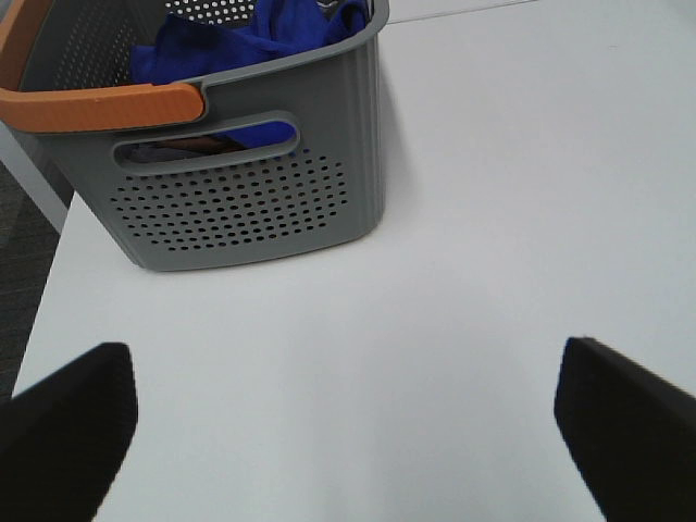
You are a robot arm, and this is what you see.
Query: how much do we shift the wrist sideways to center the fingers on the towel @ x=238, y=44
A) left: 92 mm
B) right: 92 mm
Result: A)
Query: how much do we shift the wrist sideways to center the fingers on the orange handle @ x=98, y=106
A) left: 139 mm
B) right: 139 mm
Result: A)
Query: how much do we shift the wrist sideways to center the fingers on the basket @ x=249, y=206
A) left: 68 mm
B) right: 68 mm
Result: A)
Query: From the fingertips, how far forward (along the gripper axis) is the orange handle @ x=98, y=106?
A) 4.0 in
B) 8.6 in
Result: B)
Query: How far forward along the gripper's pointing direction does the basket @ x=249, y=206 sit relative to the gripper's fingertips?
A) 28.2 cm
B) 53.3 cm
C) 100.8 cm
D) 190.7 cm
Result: A)
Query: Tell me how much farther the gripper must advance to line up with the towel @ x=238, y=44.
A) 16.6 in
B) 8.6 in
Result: A)
